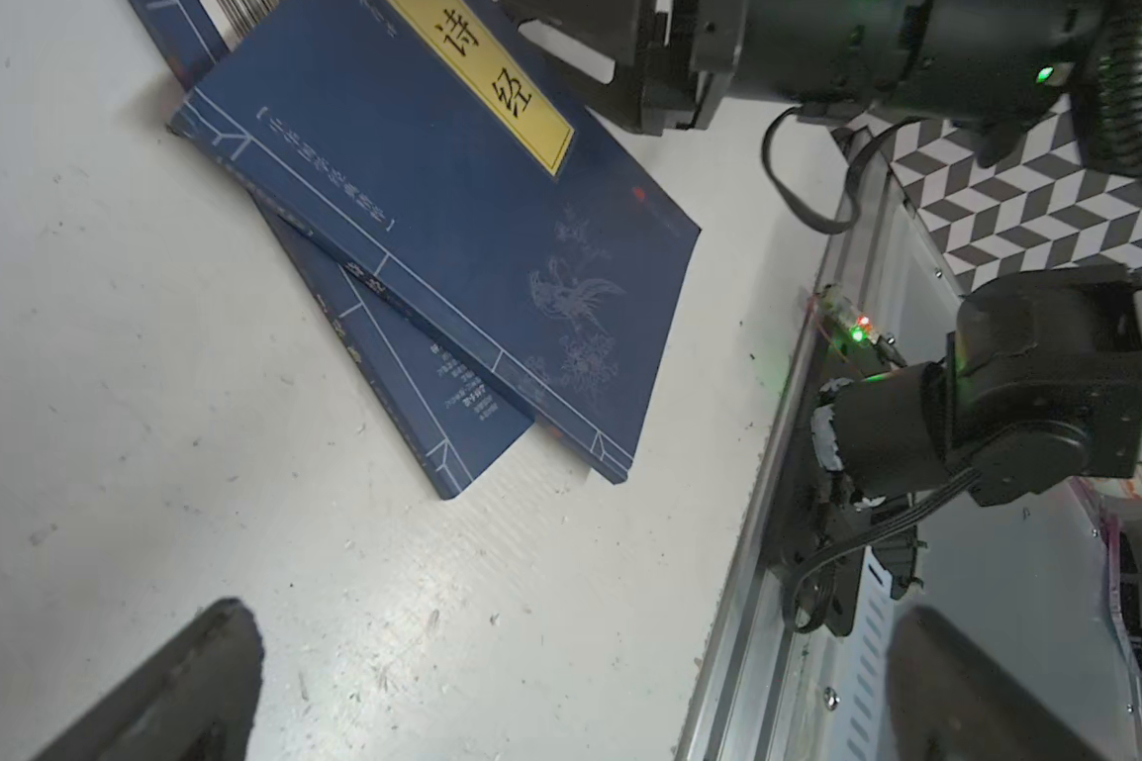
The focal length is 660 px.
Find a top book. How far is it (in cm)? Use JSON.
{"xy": [382, 115], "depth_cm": 23.9}
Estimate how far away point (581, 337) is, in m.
0.28
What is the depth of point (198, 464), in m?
0.18
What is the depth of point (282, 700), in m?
0.18
